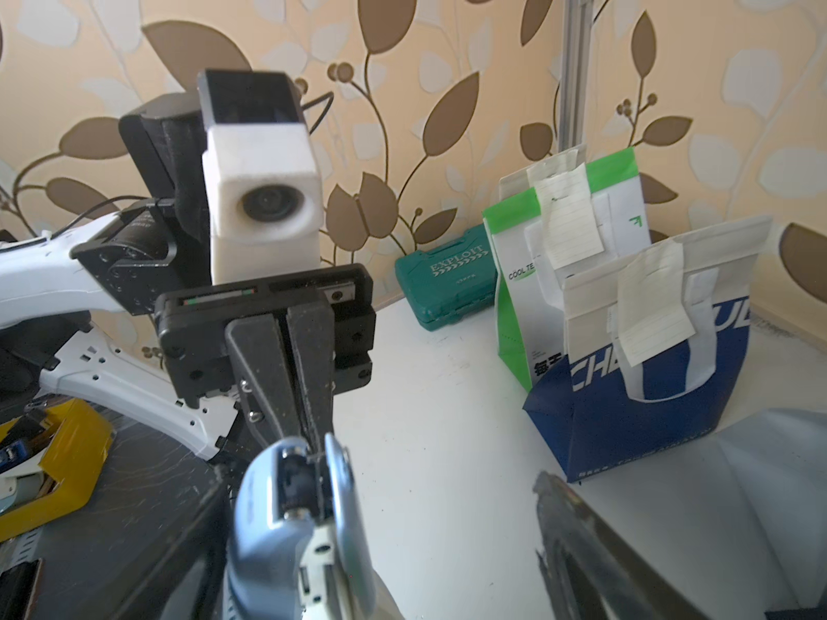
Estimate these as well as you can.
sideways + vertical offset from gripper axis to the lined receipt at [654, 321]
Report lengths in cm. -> right 25.7, down 7.3
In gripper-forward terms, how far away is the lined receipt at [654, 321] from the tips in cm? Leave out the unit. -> 22.5
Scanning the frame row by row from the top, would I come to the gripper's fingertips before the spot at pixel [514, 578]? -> yes
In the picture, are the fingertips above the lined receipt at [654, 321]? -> no
